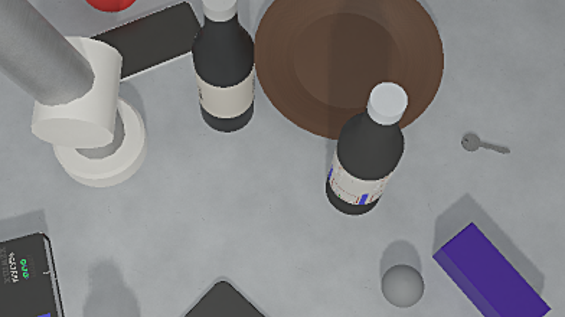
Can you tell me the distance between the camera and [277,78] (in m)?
0.860

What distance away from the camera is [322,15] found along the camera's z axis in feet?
2.952

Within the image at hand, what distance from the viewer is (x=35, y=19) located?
0.591m

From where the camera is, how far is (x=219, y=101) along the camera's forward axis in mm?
773

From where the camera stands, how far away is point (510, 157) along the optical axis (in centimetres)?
85.1

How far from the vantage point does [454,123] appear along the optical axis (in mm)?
863

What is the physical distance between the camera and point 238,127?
0.844m
